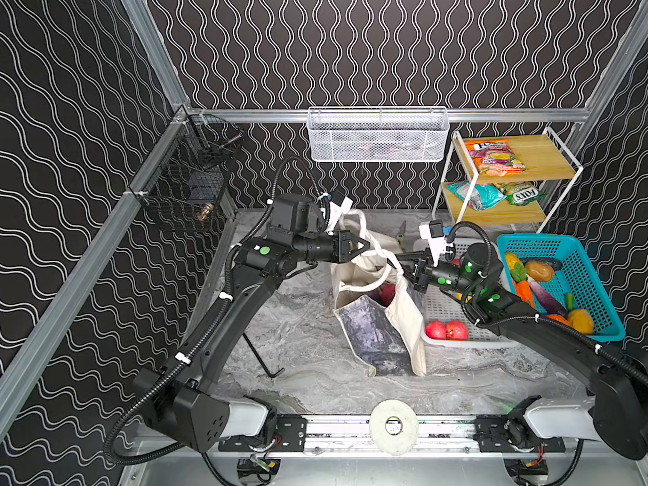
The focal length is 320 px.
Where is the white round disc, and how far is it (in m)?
(391, 444), 0.742 m
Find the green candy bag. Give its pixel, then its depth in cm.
(521, 193), 101.9 cm
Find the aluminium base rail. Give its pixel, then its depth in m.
(342, 434), 0.772 m
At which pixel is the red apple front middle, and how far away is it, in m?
(456, 330), 0.867 m
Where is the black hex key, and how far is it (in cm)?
(246, 336), 91.3 cm
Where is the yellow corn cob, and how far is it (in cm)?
(512, 259), 102.1 cm
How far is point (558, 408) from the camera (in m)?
0.577
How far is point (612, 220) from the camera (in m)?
0.861
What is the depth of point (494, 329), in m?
0.604
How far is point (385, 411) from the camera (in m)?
0.791
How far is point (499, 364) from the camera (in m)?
0.872
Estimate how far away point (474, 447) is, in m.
0.751
